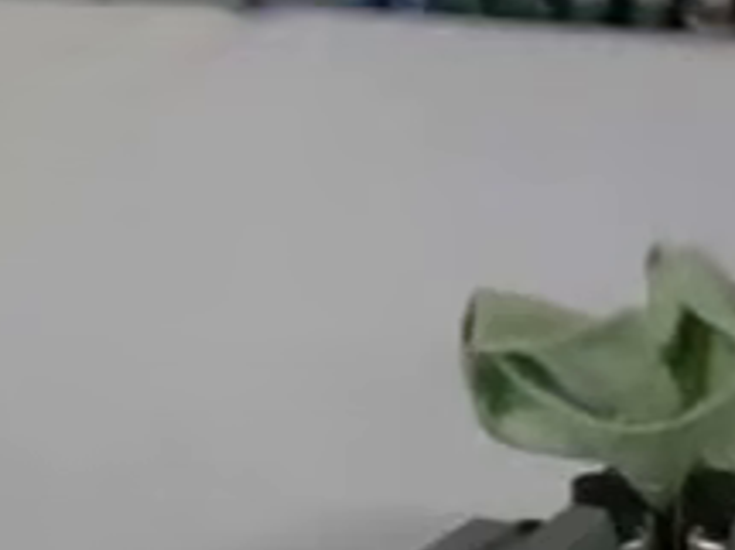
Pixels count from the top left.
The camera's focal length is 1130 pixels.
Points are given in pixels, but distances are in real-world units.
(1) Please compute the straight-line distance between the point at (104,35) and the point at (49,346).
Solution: 26.8 cm
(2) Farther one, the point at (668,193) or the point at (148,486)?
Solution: the point at (668,193)
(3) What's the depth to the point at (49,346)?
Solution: 38.9 cm
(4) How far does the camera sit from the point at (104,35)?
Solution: 61.1 cm
